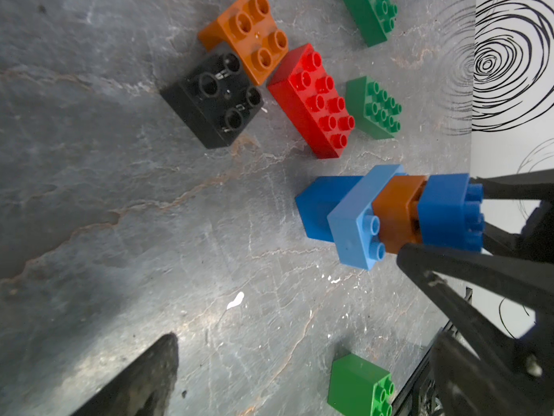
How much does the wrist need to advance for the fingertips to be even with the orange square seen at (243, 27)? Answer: It's 8.1 centimetres.
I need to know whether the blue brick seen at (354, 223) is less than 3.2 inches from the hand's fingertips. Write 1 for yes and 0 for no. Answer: 1
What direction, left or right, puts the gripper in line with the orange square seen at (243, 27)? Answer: I'm going with left.
